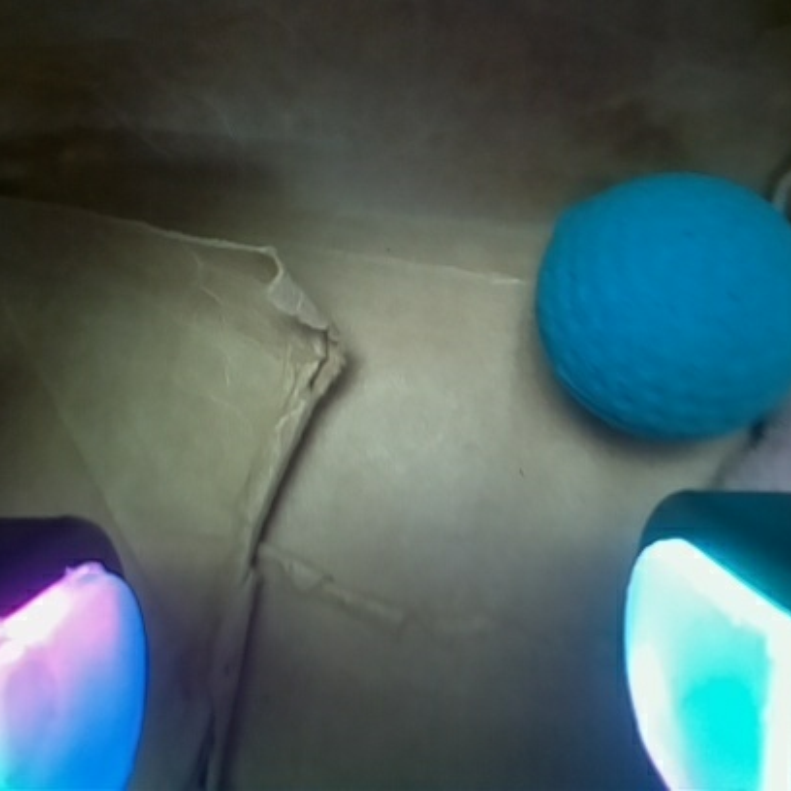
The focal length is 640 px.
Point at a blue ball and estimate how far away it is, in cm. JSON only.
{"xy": [679, 295], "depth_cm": 8.5}
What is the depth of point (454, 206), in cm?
12.0
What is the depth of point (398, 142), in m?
0.118
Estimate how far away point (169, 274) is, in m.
0.121
